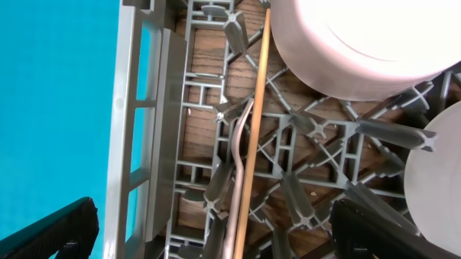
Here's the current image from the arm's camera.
**Question:** Tell me which way, left or right, the TCP should go for the wooden stick at (266,36).
**Answer:** right

**Question:** In camera terms, does the TCP go up or down to point at the wooden stick at (266,36)?
**Answer:** up

**Question:** if the hand moves 50 millimeters straight ahead, does it still fall short of the wooden stick at (266,36)
(Y/N)
**Answer:** Y

